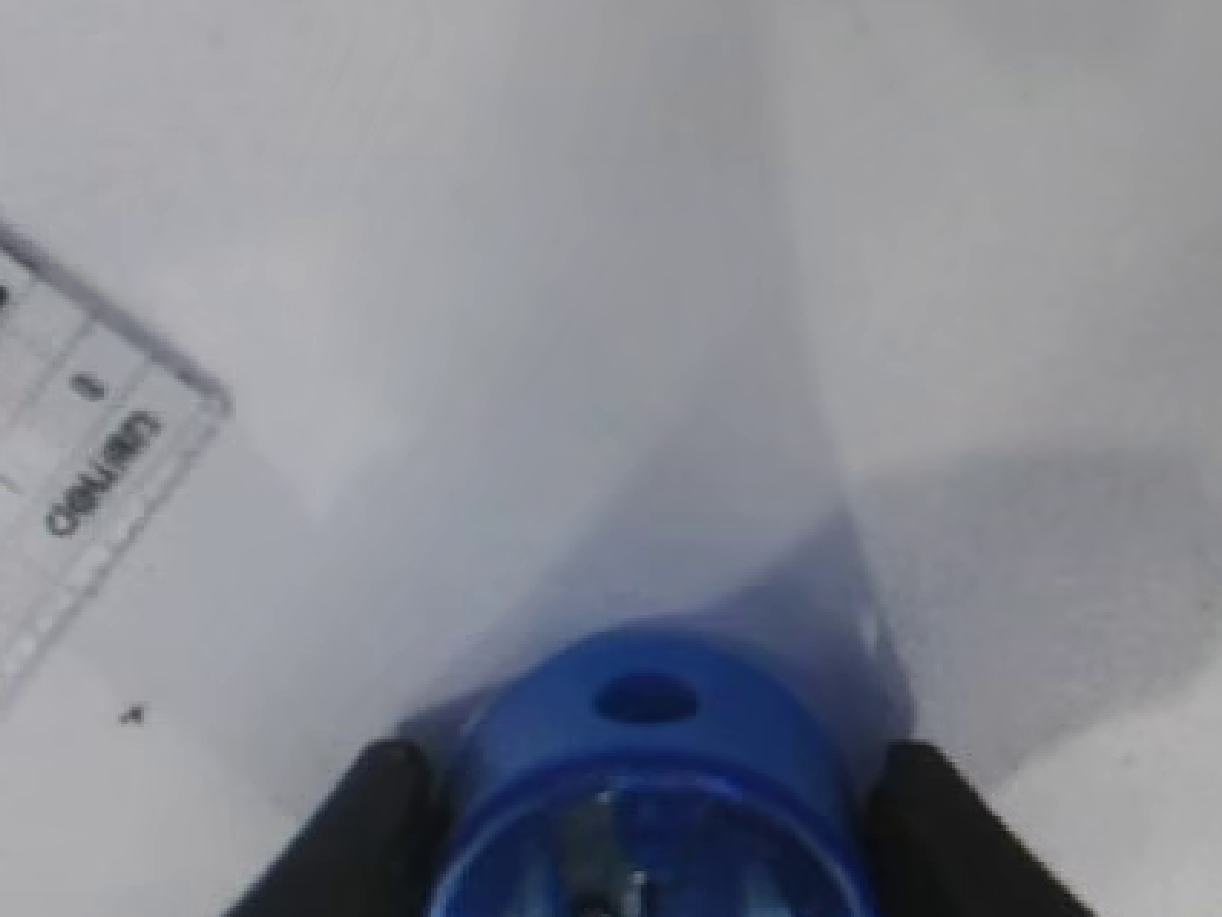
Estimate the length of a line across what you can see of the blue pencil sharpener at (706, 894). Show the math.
True size ~ 3.2 cm
Edge pixels: (432, 894), (869, 894)
Size in pixels = 869 - 432 = 437 px
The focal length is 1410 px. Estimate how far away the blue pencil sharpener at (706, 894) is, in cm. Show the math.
Distance = focal length * true size / size in pixels = 1410 * 3.2 / 437 = 10.3 cm
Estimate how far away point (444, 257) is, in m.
0.102
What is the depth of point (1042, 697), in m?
0.118
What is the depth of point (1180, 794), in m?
0.123
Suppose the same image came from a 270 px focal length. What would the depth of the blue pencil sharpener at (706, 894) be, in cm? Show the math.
Distance = focal length * true size / size in pixels = 270 * 3.2 / 437 = 2.0 cm
